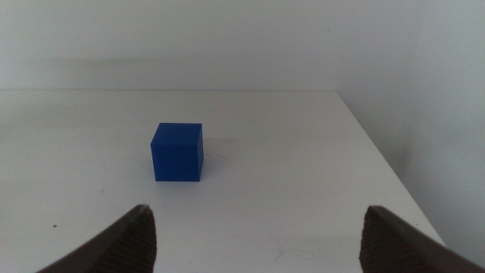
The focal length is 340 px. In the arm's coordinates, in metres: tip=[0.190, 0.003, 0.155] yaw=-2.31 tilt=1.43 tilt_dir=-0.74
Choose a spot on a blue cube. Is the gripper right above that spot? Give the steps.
Blue cube: at (177, 149)
Going straight down, the gripper lands: below the image
Gap right in the image ≈ -0.076 m
Gap up in the image ≈ 0.241 m
Image right, in the arm's axes = (cos(yaw), sin(yaw)) = (cos(-2.31), sin(-2.31)) = (-0.674, -0.739)
Image up, in the arm's axes = (-sin(yaw), cos(yaw)) = (0.739, -0.674)
Move = gap right × image right + gap up × image up = -0.076 × (-0.674, -0.739) + 0.241 × (0.739, -0.674) = (0.229, -0.106) m
New position = tip + move = (0.190, 0.003) + (0.229, -0.106) = (0.419, -0.103) m
Length of the move = √(0.229² + (-0.106)²) = 0.252 m
Lined up (within 0.02 m)? 0.252 ≥ 0.02, so no
